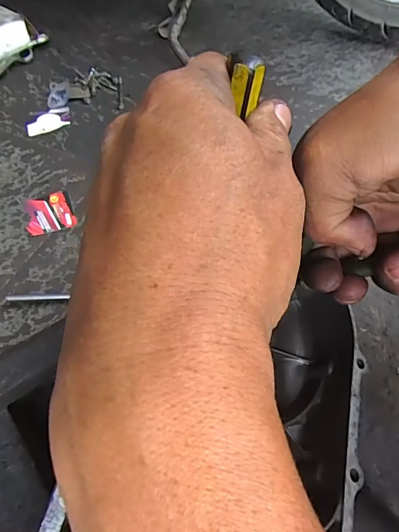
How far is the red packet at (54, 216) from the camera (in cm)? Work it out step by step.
Edges: (26, 229), (76, 216)
Physical size ≈ 7.0 cm
Size in pixels = sqrt((76 - 26)^2 + (229 - 216)^2) = 52 px
Focal length ≈ 400 px
Distance from the camera = focal length * physical size / size in pixels = 400 * 7.0 / 52 = 53.8 cm
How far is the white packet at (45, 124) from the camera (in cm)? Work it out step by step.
Edges: (26, 131), (69, 114)
Physical size ≈ 7.6 cm
Size in pixels = sqrt((69 - 26)^2 + (131 - 114)^2) = 46 px
Distance from the camera = focal length * physical size / size in pixels = 400 * 7.6 / 46 = 66.1 cm
